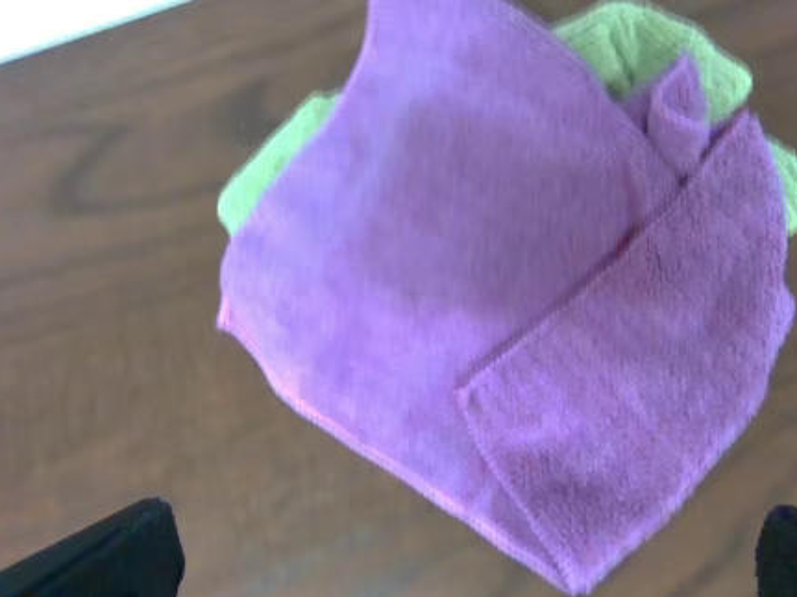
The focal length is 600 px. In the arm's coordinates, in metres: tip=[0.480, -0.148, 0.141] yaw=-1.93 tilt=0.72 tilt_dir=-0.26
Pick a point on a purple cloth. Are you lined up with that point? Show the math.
Purple cloth: at (505, 316)
Going straight down, the gripper lands at: (495, 524)
Error right in the picture ≈ 0.005 m
Error up in the picture ≈ 0.081 m
Picture right, in the arm's axes = (cos(yaw), sin(yaw)) = (cos(-1.93), sin(-1.93)) = (-0.352, -0.936)
Picture up, in the arm's axes = (-sin(yaw), cos(yaw)) = (0.936, -0.352)
Move = error right * picture right + error up * picture up = 0.005 * (-0.352, -0.936) + 0.081 * (0.936, -0.352) = (0.074, -0.033) m
Goal = tip + move = (0.480, -0.148) + (0.074, -0.033) = (0.554, -0.181) m
Distance to move = sqrt(0.074^2 + (-0.033)^2) = 0.081 m
Lined up (within 0.02 m)? 0.081 >= 0.02, so no
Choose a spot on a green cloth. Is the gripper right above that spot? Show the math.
Green cloth: at (635, 45)
Going straight down, the gripper lands at: (495, 524)
Error right in the picture ≈ 0.060 m
Error up in the picture ≈ 0.190 m
Picture right, in the arm's axes = (cos(yaw), sin(yaw)) = (cos(-1.93), sin(-1.93)) = (-0.352, -0.936)
Picture up, in the arm's axes = (-sin(yaw), cos(yaw)) = (0.936, -0.352)
Move = error right * picture right + error up * picture up = 0.060 * (-0.352, -0.936) + 0.190 * (0.936, -0.352) = (0.157, -0.123) m
Goal = tip + move = (0.480, -0.148) + (0.157, -0.123) = (0.637, -0.271) m
Distance to move = sqrt(0.157^2 + (-0.123)^2) = 0.199 m
Lined up (within 0.02 m)? 0.199 >= 0.02, so no
